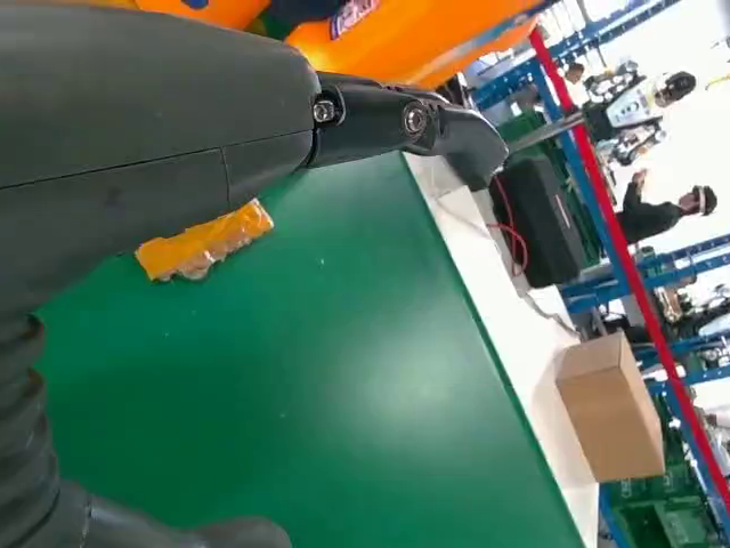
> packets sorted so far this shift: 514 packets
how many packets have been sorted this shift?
514 packets have been sorted so far this shift.
> Tell me the distance between the camera and the spot at (402, 29). In metres, please. Just the number.
0.3
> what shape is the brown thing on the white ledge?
boxy, like a cuboid
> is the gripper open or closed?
looks open
> Any idea how far the spot at (402, 29) is from the point at (633, 118) in metres? Just the number.
3.7
> Find the depth of the point at (152, 267). In metres, please. Just the number.
0.3
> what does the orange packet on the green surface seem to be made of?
thin plastic wrap
> the depth at the point at (611, 101) in metres? Just the number.
3.4
